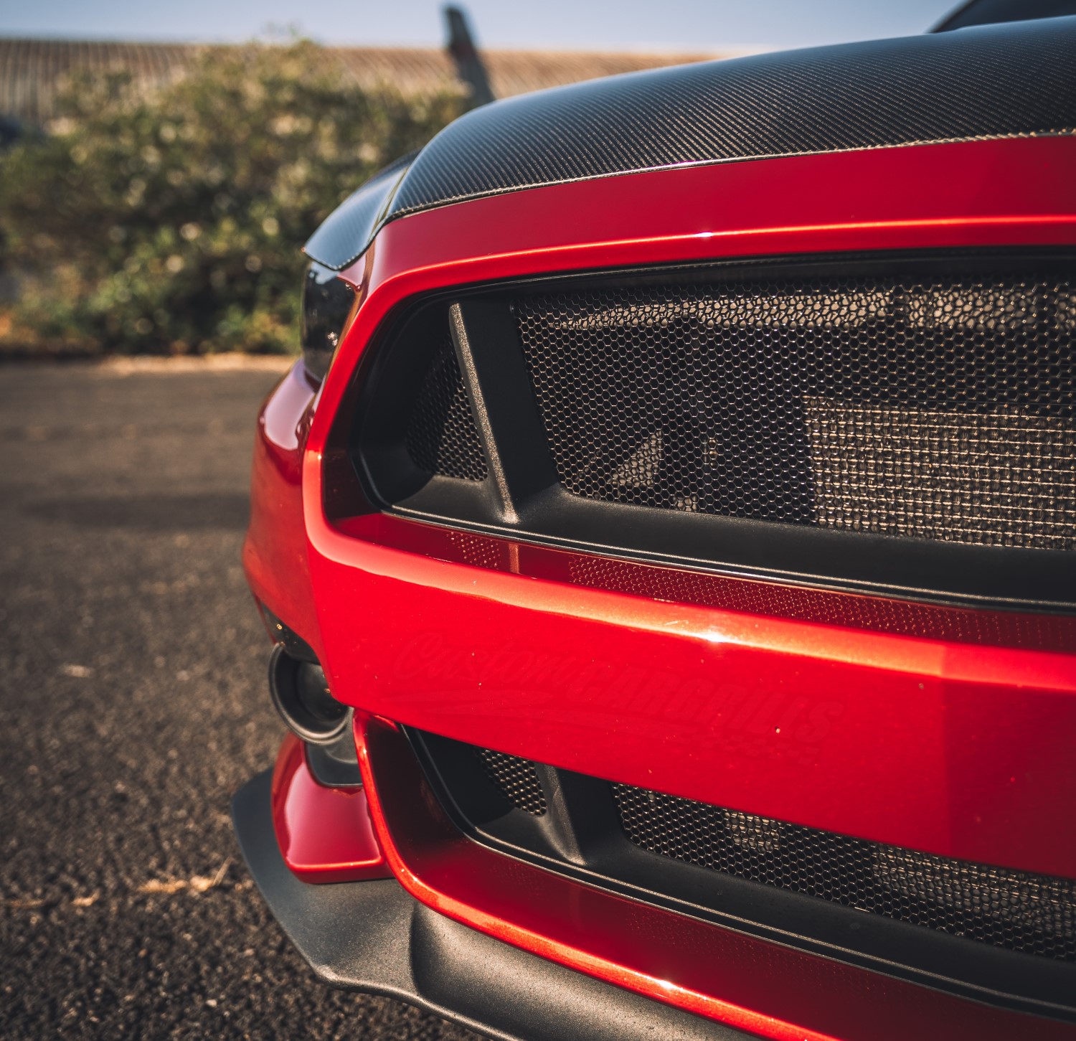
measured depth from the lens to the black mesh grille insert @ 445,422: 126 cm.
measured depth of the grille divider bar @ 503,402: 118 cm.
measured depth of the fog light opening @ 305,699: 138 cm.
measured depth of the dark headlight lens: 136 cm.
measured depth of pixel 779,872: 115 cm.
